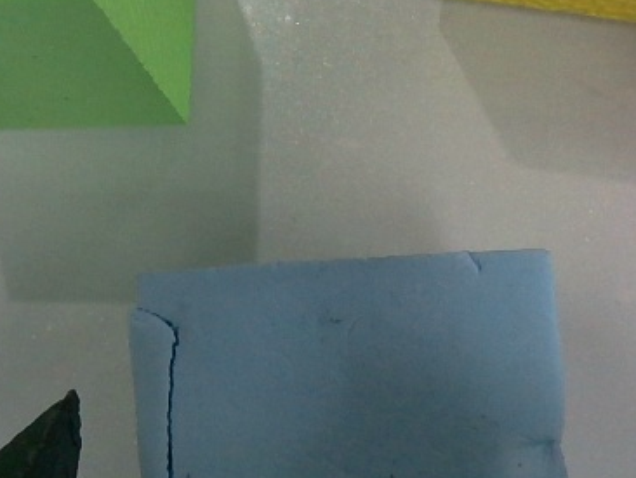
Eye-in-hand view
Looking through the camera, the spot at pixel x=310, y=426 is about 10 cm away.
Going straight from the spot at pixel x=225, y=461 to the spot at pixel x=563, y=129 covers 14 cm.
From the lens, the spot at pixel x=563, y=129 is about 19 cm away.
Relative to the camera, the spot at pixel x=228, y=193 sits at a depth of 20 cm.
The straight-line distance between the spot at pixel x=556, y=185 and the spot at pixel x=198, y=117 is 10 cm.
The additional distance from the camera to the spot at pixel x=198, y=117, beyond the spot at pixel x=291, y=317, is 10 cm.
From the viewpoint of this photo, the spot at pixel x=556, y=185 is 19 cm away.
